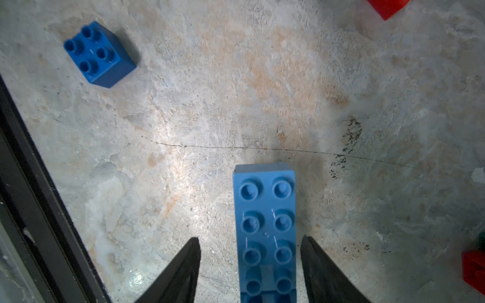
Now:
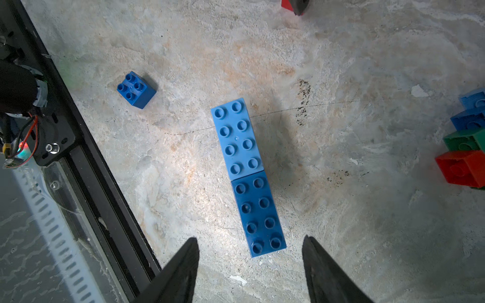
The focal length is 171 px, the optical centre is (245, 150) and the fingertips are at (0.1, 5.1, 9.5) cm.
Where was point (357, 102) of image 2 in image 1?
[409, 168]
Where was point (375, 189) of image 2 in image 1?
[390, 270]
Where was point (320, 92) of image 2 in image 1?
[370, 142]
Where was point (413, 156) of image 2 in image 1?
[442, 246]
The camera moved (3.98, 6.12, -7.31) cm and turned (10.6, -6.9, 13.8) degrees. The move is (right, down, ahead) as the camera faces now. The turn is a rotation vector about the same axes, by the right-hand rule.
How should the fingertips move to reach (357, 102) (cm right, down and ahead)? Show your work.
Match in image 1: (409, 168)
Lens distortion: small
Corrected for the turn = (409, 168) rotated by (-10.6, 6.9, -13.8) degrees = (461, 156)
Parallax in x = 461 - 357 = 104 px
Pixels from centre = 461 - 245 = 216 px
Depth = (focal length * move right - pixels from centre * move ahead) / parallax = (171 * 3.98 - 216 * (-7.31)) / 104 = (680.58 - (-1578.96)) / 104 = 2259.54 / 104 = 21.7 cm
Right of the camera ≈ 14.2 cm
Down from the camera ≈ -5.6 cm
Offset = (right, down, depth) - fingertips = (14.2, -5.6, 21.7) - (0.1, 5.1, 9.5) = (14.1, -10.7, 12.2) cm
Between the fingers? no
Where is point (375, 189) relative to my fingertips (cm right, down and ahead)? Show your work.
Match in image 1: (390, 270)
Lens distortion: small
Corrected for the turn = (390, 270) rotated by (-10.6, 6.9, -13.8) degrees = (497, 292)
Parallax in x = 497 - 375 = 122 px
Pixels from centre = 497 - 245 = 252 px
Depth = (focal length * move right - pixels from centre * move ahead) / parallax = (171 * 3.98 - 252 * (-7.31)) / 122 = (680.58 - (-1842.12)) / 122 = 2522.7 / 122 = 20.7 cm
Right of the camera ≈ 15.7 cm
Down from the camera ≈ 4.5 cm
Offset = (right, down, depth) - fingertips = (15.7, 4.5, 20.7) - (0.1, 5.1, 9.5) = (15.6, -0.6, 11.2) cm
Between the fingers? no
